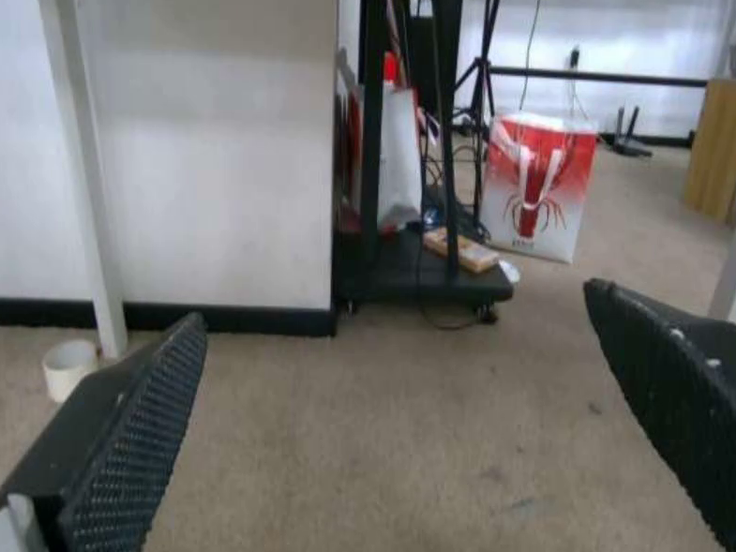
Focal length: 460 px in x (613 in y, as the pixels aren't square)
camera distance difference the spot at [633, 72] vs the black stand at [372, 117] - 190.9 cm.
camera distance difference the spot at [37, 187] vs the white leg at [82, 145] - 11.5 cm.
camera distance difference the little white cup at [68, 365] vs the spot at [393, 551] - 20.0 cm.
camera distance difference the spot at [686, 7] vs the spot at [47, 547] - 270.6 cm.
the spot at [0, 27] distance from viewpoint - 77.6 cm.
